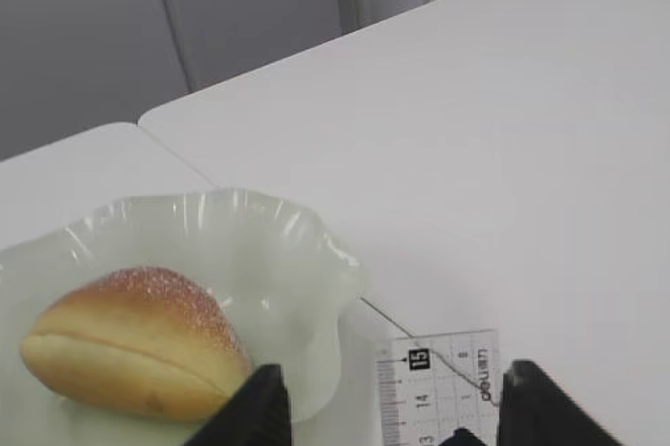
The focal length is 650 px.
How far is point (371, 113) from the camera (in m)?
0.591
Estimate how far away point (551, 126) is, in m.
0.526
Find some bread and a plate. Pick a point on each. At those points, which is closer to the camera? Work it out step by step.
Bread: pixel (135, 342), depth ~ 28.8 cm
Plate: pixel (291, 271), depth ~ 36.2 cm
Compare the depths: 28.8 < 36.2
Answer: bread
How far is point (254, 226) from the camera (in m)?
0.376
